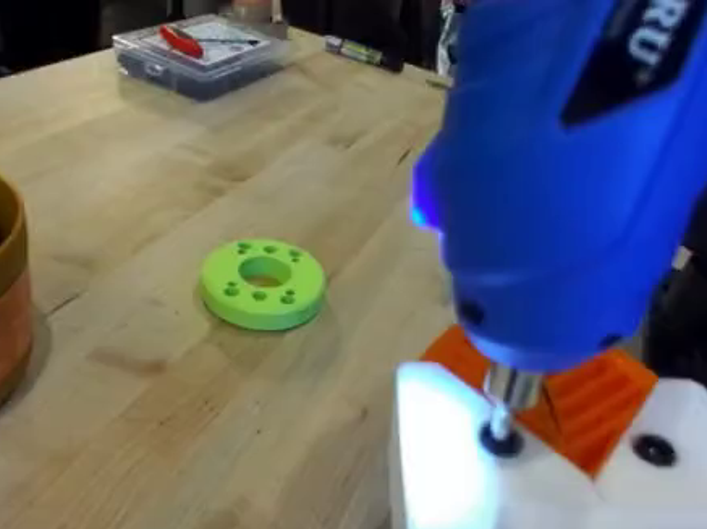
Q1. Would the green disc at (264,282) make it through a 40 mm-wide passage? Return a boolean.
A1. false

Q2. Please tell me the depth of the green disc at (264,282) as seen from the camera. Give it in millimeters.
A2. Roughly 436 mm from the viewpoint.

